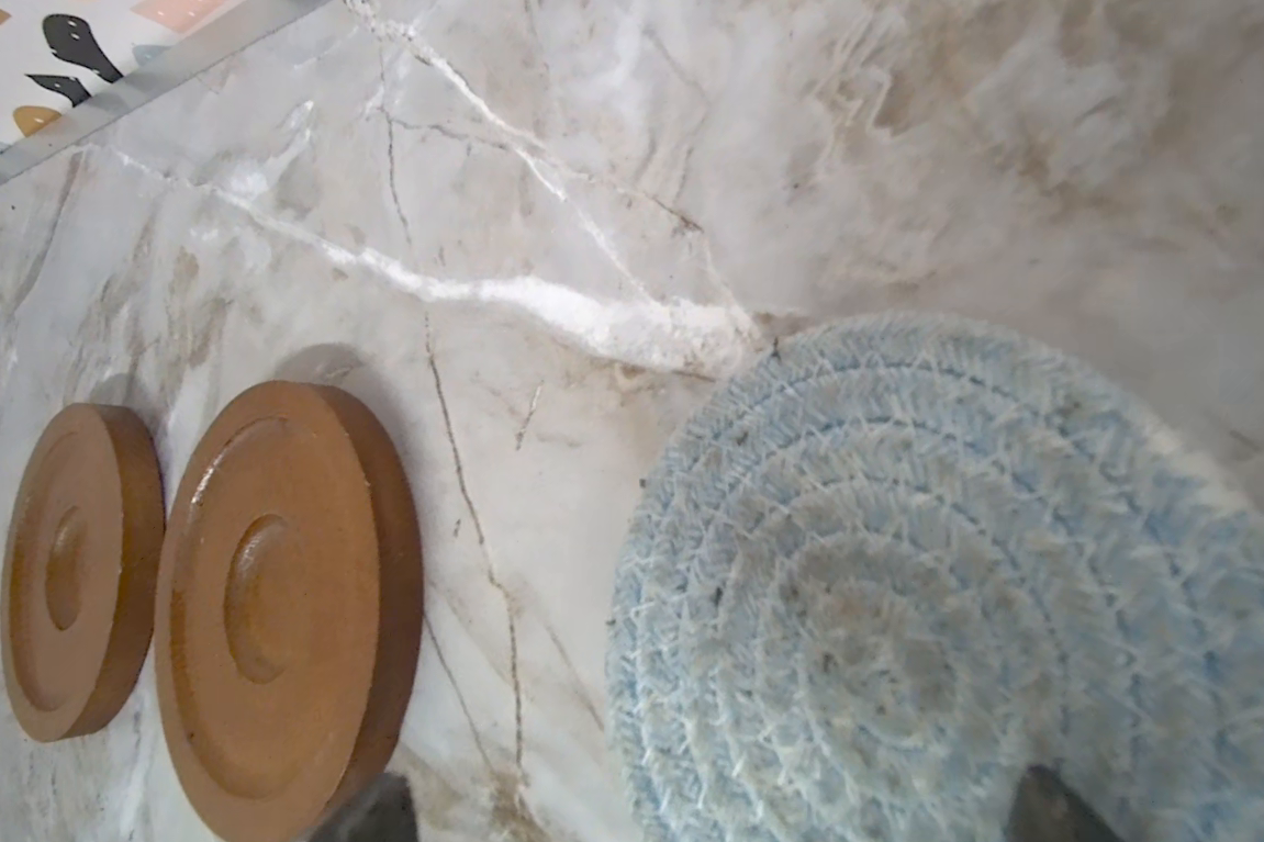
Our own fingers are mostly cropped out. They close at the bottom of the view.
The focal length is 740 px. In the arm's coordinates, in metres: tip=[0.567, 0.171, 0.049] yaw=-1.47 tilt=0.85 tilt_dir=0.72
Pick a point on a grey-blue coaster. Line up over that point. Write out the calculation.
Grey-blue coaster: pixel (926, 648)
Where the gripper would land: (794, 769)
Offset right in the picture: about 0.022 m
Offset up in the picture: about 0.018 m
Picture right, in the arm's axes = (cos(yaw), sin(yaw)) = (cos(-1.47), sin(-1.47)) = (0.101, -0.995)
Picture up, in the arm's axes = (-sin(yaw), cos(yaw)) = (0.995, 0.101)
Move = offset right * picture right + offset up * picture up = 0.022 * (0.101, -0.995) + 0.018 * (0.995, 0.101) = (0.020, -0.020) m
Goal = tip + move = (0.567, 0.171) + (0.020, -0.020) = (0.587, 0.151) m
Length of the move = sqrt(0.020^2 + (-0.020)^2) = 0.028 m
Lined up to begin with (within 0.02 m)? 0.028 >= 0.02, so no
